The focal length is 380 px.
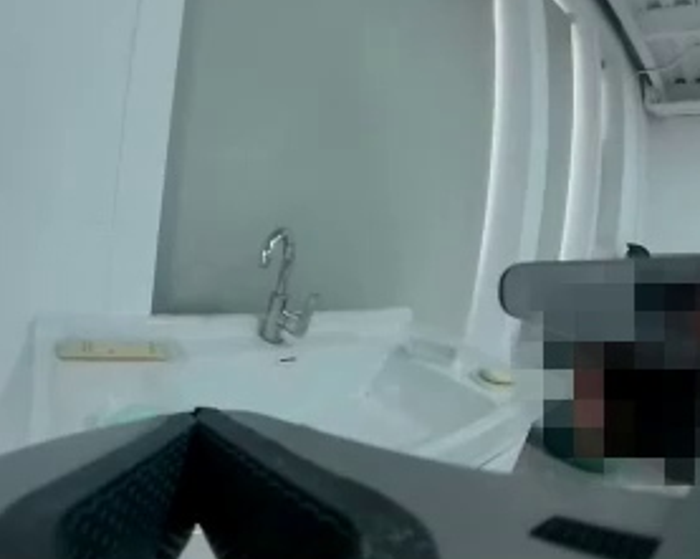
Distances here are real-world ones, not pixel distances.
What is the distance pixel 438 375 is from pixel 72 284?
80.4cm

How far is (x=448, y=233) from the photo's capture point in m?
1.65

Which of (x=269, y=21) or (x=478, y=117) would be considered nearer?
(x=269, y=21)

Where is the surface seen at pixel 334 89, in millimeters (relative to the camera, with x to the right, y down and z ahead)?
(-18, -564, 1091)

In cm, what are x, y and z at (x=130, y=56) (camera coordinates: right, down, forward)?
(-38.3, -42.2, 55.2)

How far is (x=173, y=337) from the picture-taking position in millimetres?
698

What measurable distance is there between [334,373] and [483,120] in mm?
1362

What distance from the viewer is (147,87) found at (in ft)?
1.93

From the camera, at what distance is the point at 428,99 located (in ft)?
4.59

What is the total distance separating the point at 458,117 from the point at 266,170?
950mm

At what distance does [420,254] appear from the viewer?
5.052ft

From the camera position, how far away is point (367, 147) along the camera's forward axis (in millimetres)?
1229

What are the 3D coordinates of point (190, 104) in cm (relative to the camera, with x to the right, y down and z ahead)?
(-36.3, -42.7, 80.5)

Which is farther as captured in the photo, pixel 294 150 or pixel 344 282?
pixel 344 282

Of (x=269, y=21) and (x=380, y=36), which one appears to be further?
(x=380, y=36)

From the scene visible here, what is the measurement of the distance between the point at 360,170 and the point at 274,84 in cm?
40.0

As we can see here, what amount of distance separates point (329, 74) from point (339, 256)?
0.56m

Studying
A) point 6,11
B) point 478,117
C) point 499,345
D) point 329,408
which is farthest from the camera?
point 499,345

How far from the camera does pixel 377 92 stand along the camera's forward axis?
121.3 centimetres

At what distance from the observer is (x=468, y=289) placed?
6.122ft

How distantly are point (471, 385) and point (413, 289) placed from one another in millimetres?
721

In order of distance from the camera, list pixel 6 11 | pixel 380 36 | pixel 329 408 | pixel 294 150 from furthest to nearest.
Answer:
pixel 380 36, pixel 294 150, pixel 329 408, pixel 6 11

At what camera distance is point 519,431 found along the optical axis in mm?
802
